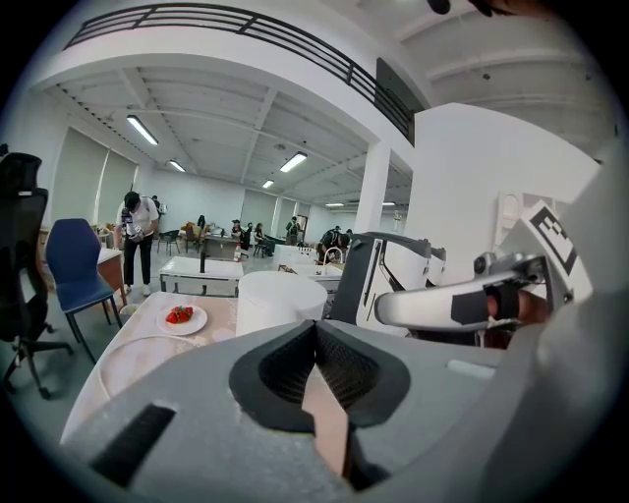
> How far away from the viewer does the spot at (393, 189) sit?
about 3787 millimeters
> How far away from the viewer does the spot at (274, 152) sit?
about 3125 millimeters
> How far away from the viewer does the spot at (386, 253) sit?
about 1081 millimeters
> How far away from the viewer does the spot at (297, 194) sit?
about 4914 millimeters
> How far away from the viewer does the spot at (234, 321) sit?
about 423 millimeters
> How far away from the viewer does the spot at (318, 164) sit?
about 3498 millimeters
